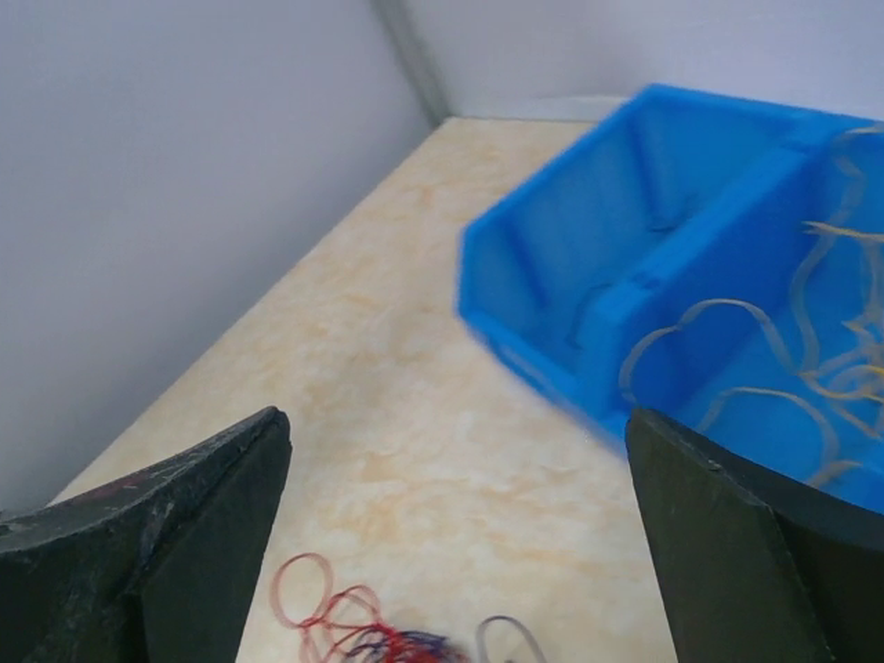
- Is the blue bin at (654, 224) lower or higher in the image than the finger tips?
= higher
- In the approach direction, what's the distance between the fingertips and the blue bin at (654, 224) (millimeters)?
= 335
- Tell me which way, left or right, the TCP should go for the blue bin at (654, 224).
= right
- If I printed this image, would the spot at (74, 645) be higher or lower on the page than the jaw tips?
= lower
